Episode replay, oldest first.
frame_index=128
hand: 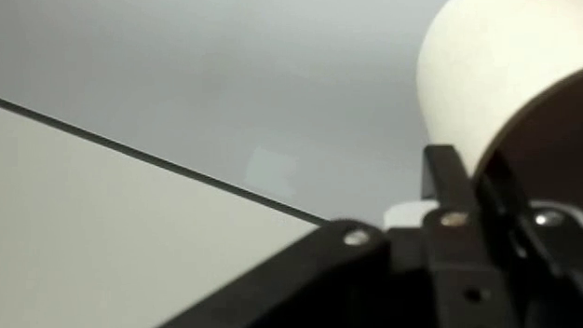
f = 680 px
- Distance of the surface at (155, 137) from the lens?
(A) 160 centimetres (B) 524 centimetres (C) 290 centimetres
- A
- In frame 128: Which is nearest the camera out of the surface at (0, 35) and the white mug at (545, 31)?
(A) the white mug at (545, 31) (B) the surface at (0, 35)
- A
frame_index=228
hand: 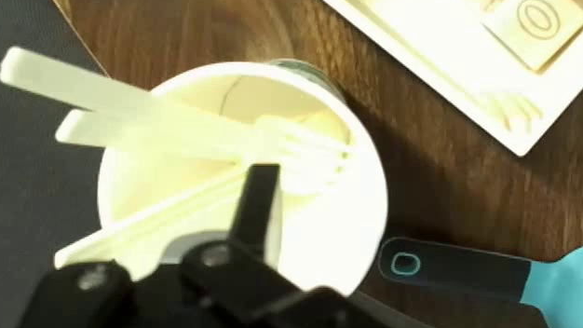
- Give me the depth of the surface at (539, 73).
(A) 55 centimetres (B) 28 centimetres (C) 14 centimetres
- B
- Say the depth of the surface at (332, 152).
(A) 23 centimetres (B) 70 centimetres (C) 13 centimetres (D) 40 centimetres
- A
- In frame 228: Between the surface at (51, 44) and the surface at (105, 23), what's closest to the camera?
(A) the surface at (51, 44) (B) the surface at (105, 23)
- B
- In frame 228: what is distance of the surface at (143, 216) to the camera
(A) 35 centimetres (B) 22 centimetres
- B
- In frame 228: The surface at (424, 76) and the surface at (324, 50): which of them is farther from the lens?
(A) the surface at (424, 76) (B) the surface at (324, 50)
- B
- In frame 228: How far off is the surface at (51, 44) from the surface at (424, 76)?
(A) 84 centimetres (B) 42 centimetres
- A
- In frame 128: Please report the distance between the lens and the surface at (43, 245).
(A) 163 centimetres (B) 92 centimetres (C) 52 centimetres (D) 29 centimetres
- A
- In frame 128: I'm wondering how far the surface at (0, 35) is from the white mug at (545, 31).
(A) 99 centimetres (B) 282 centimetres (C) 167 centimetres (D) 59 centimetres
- C
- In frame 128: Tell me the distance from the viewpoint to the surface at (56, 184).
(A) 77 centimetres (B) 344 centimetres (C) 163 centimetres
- C
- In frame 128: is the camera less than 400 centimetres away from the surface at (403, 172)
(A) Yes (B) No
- A
